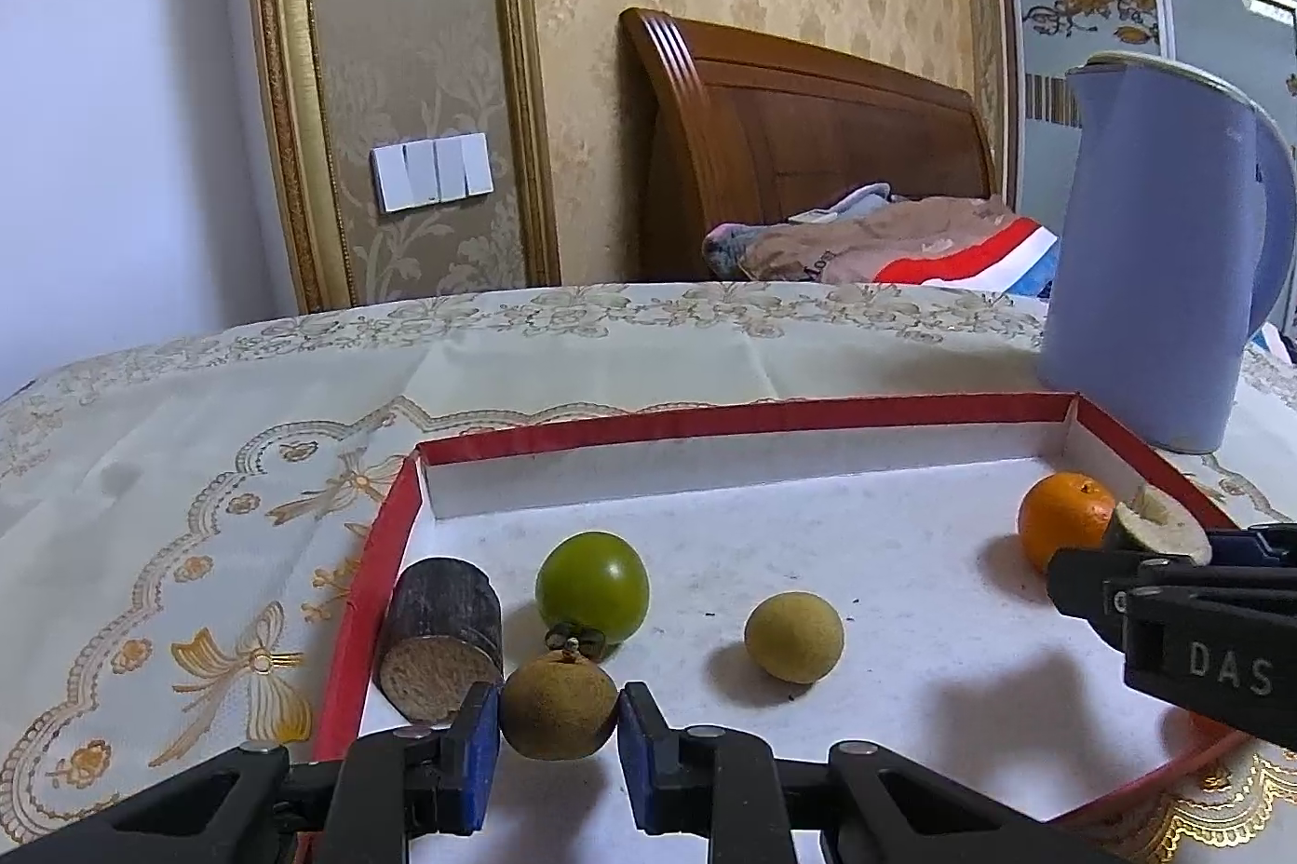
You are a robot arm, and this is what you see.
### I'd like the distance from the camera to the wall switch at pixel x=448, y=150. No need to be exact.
Roughly 83 centimetres.

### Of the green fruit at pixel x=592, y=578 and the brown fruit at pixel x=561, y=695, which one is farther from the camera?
The green fruit.

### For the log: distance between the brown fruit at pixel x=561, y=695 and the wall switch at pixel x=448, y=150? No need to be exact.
Roughly 89 centimetres.

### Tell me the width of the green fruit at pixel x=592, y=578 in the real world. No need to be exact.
Roughly 3 centimetres.

